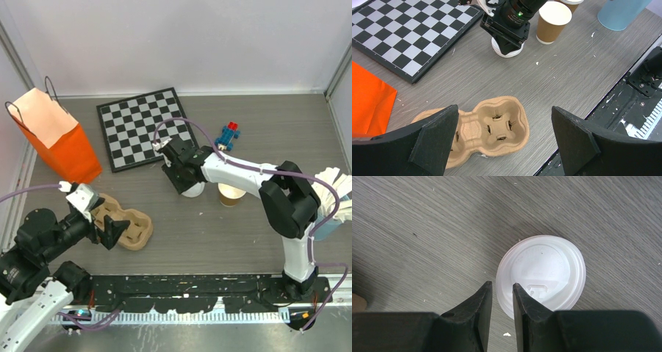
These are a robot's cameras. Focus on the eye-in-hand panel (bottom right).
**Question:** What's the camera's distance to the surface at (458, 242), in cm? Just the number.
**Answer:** 16.8

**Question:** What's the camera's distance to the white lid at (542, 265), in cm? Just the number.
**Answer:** 16.9

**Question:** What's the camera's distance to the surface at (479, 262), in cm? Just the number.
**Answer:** 17.7

